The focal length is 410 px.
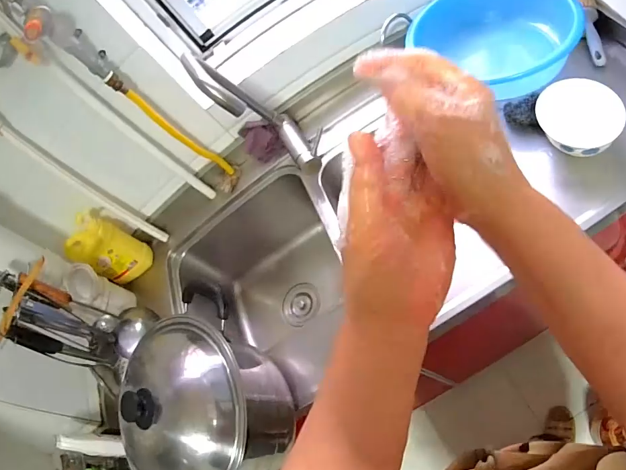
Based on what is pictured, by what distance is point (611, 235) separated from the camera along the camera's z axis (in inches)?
39.35

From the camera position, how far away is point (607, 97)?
0.49m

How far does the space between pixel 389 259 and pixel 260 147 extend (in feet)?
2.36

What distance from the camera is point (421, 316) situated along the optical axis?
0.24m

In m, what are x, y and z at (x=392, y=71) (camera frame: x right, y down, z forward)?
(0.045, -0.104, 0.244)

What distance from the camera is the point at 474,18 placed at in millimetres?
708

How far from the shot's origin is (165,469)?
0.49m

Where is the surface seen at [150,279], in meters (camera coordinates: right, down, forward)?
(-0.416, 0.100, 0.985)

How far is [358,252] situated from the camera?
22.6 centimetres

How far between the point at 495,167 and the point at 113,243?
35.90 inches

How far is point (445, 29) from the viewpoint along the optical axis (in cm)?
72.6

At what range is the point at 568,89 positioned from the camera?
1.724 feet

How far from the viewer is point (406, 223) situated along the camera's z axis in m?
0.26

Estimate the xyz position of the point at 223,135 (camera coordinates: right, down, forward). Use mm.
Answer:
(-214, -227, 930)

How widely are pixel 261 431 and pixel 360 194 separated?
41.2cm
